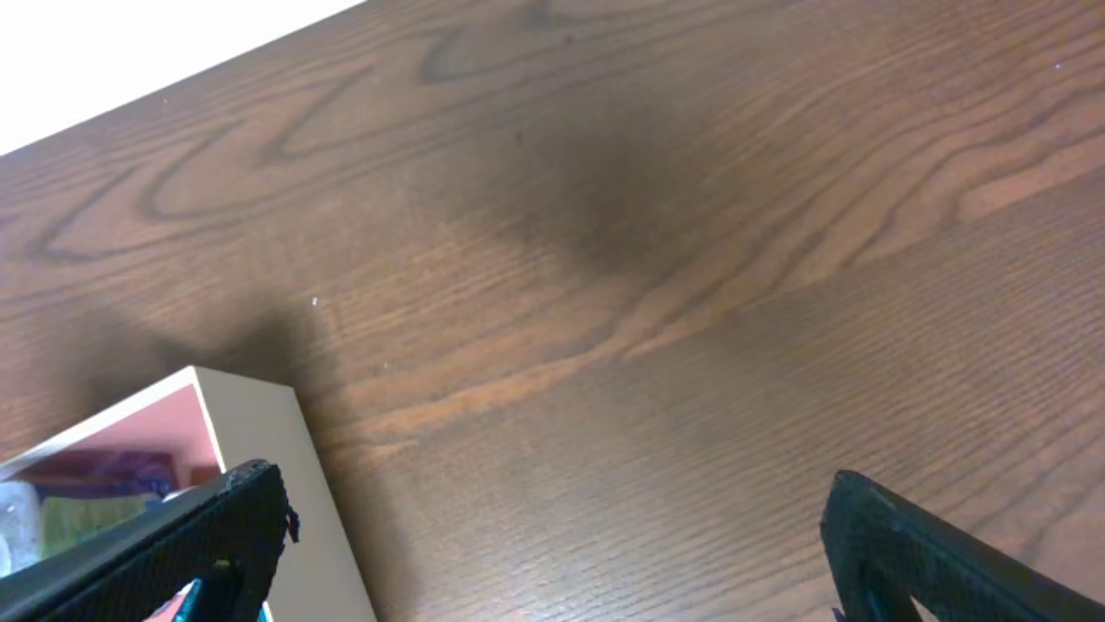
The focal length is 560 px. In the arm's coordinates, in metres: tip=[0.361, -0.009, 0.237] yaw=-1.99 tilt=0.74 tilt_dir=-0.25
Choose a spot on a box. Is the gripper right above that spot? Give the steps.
Box: pixel (216, 417)
Going straight down, the gripper lands at: (612, 491)
Gap right in the picture ≈ -0.194 m
Gap up in the picture ≈ 0.034 m
Picture right, in the arm's axes = (cos(yaw), sin(yaw)) = (cos(-1.99), sin(-1.99)) = (-0.407, -0.913)
Picture up, in the arm's axes = (-sin(yaw), cos(yaw)) = (0.913, -0.407)
Move = gap right × picture right + gap up × picture up = -0.194 × (-0.407, -0.913) + 0.034 × (0.913, -0.407) = (0.110, 0.163) m
New position = tip + move = (0.361, -0.009) + (0.110, 0.163) = (0.471, 0.154) m
Distance to move = √(0.110² + 0.163²) = 0.197 m
Lined up (within 0.02 m)? 0.197 ≥ 0.02, so no
